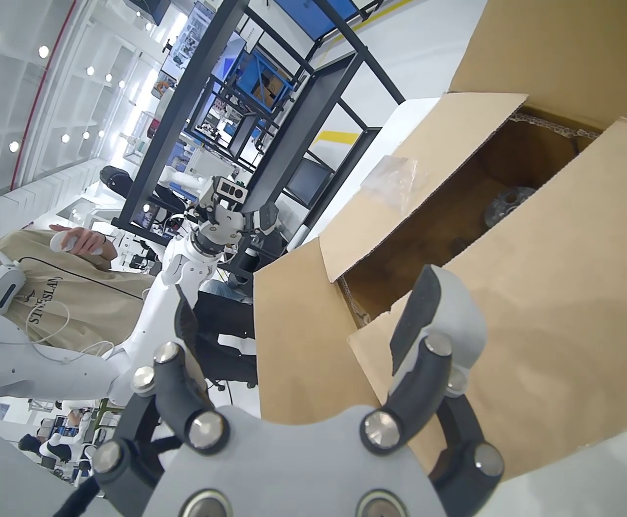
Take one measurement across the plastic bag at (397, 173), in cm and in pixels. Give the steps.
Physical size ~ 5.4 cm
Endpoints: (381, 201), (407, 158)
Size in pixels = sqrt((407 - 381)**2 + (201 - 158)**2) = 50 px
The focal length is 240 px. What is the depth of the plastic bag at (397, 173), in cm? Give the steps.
Depth = focal length * physical size / size in pixels = 240 * 5.4 / 50 = 25.9 cm
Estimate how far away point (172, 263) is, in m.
0.47
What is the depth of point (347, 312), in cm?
25.3
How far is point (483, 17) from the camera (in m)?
0.20
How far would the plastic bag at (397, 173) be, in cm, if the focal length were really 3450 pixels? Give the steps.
Depth = focal length * physical size / size in pixels = 3450 * 5.4 / 50 = 372.6 cm
